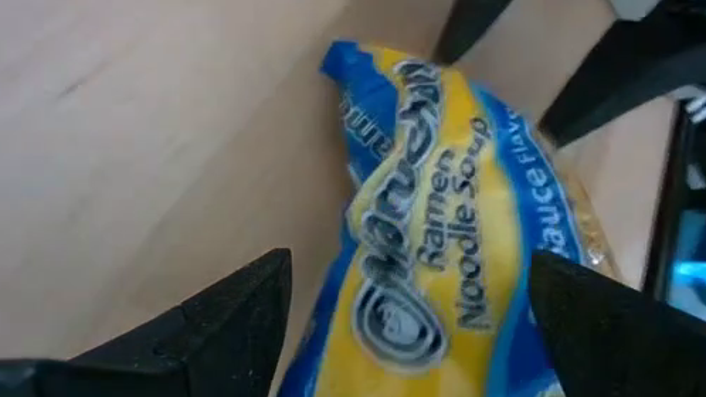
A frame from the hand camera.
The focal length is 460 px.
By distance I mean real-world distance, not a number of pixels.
How long would a straight line from the point at (640, 306) to the point at (53, 139) be? Tell me briefly.
=> Roughly 13 centimetres in a straight line.
What is the distance between the camera and the point at (654, 316)? Tell me briefly.
=> About 7 centimetres.
Tell me how far into the scene the point at (182, 248) sits, measured from the camera. Tell me briefly.
=> Depth: 13 centimetres.
Can you estimate how far the point at (444, 122) is from the point at (654, 316)? Tell me briefly.
=> Best guess: 8 centimetres.
At what distance from the camera does the point at (53, 139) appear? Tell me briefly.
=> 11 centimetres or so.
Estimate how far from the lens the point at (226, 234) is. Tell me briefly.
=> Depth: 13 centimetres.
Give the 3D distance separating the point at (182, 248) and the point at (462, 80). Tell me briefly.
=> 10 centimetres or so.
